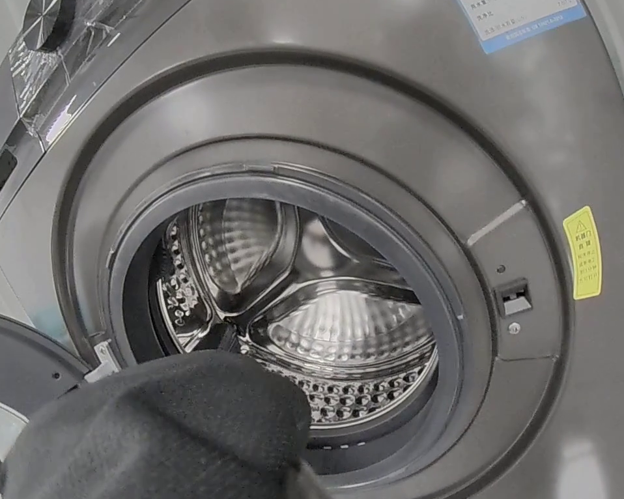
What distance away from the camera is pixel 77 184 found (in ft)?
0.821

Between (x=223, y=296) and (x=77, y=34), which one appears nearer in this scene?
(x=77, y=34)

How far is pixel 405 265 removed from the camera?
0.692 ft

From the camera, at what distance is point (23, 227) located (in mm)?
279

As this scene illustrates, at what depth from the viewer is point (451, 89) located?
0.170 metres

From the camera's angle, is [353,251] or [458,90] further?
[353,251]

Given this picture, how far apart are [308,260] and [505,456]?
386mm

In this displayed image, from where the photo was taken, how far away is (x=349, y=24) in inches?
6.62

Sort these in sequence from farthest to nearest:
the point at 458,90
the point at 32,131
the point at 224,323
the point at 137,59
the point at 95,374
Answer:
the point at 224,323, the point at 95,374, the point at 32,131, the point at 137,59, the point at 458,90

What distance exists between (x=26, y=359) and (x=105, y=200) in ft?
0.630

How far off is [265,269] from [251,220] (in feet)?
0.286

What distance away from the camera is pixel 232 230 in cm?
58.8

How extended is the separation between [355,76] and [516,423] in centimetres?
27.1

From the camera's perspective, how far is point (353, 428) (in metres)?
0.353

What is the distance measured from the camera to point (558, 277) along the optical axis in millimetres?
189

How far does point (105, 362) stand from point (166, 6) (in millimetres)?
352

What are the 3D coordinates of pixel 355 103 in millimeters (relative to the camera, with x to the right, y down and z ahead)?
(26, -83, 189)

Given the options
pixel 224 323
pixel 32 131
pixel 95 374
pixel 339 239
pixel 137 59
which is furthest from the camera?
pixel 224 323

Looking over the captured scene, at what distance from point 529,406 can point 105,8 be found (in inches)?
16.38

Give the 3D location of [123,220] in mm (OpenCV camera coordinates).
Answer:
(-157, -27, 256)

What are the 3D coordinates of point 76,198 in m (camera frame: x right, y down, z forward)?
(-0.209, -0.050, 0.258)

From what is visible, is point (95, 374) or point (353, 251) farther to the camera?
point (353, 251)

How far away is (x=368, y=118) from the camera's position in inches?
7.51
